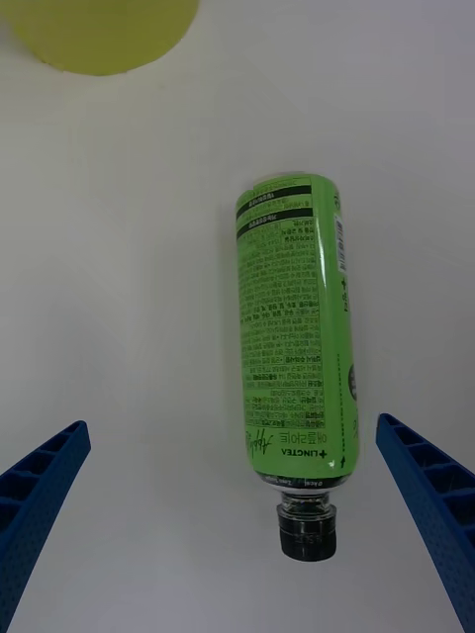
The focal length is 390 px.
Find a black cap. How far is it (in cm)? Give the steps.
Location: (307, 528)
Edge pixels: (280, 534), (335, 534)
Span in the image = 335 - 280 = 55 px
True span ≈ 2.9 cm
Depth = focal length × true span / span in the image = 390 × 2.9 / 55 = 20.6 cm
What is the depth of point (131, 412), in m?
0.251
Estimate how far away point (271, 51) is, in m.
0.293
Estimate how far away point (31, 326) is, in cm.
26.1
